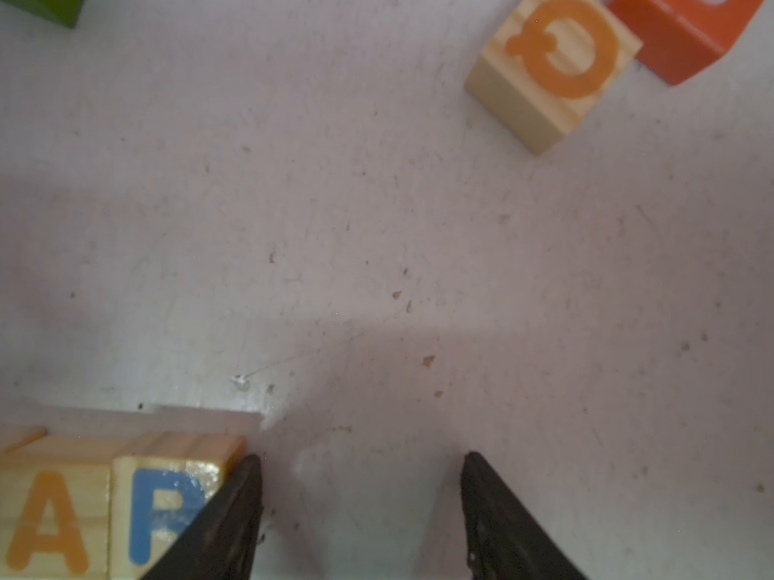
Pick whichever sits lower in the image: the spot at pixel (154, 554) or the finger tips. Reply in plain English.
The spot at pixel (154, 554) is lower in the image.
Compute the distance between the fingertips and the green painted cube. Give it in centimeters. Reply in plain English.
Right now, the green painted cube is 15.2 centimetres from the gripper tips.
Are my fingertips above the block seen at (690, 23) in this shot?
No.
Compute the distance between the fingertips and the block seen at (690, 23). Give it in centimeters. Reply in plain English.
Distance from the claw tips to the block seen at (690, 23) is estimated at 14.1 centimetres.
